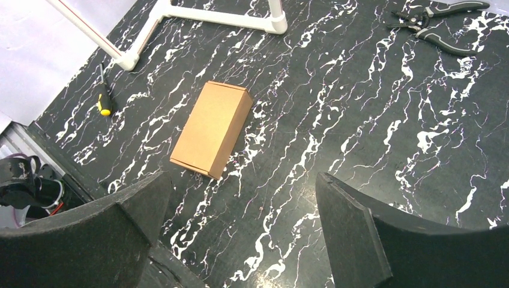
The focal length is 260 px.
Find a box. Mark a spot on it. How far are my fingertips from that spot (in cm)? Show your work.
Where the fingertips would meet: at (241, 177), depth ~ 14.9 cm
Box: at (210, 131), depth ~ 49.7 cm
Ahead = object depth - fingertip depth = 49.7 - 14.9 = 34.8 cm
Right of the fingertips ~ -7.6 cm
Down from the fingertips ~ -4.6 cm
Straight-line distance = sqrt(ahead**2 + right**2 + down**2) = sqrt(34.8**2 + (-7.6)**2 + (-4.6)**2) = 35.9 cm
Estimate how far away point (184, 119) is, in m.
0.587
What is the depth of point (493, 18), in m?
0.481
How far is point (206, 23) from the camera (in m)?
0.678
